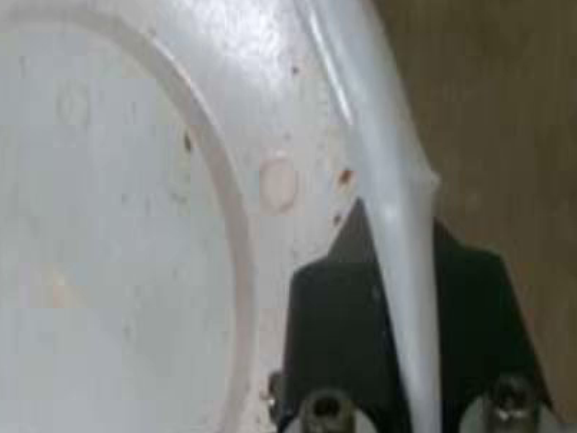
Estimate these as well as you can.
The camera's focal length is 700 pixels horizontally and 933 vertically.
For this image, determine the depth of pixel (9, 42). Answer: Roughly 19.2 centimeters.
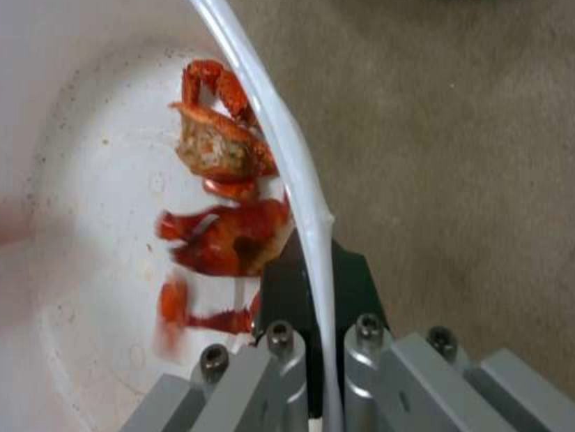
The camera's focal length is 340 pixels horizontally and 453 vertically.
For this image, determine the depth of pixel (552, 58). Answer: Roughly 55.9 centimeters.
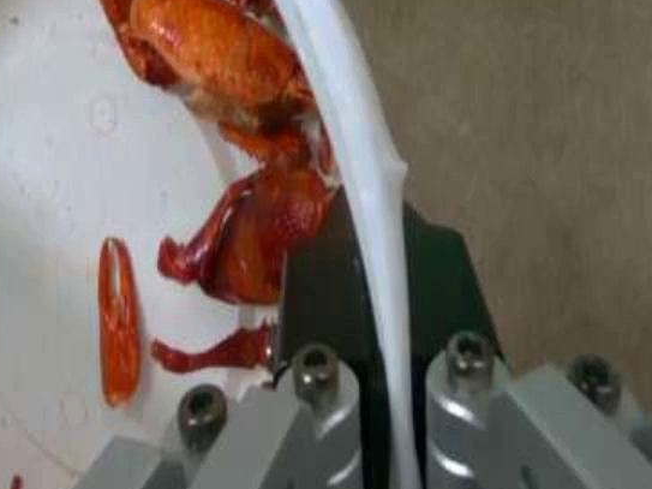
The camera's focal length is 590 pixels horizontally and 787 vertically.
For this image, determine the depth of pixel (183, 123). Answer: Roughly 18.5 centimeters.
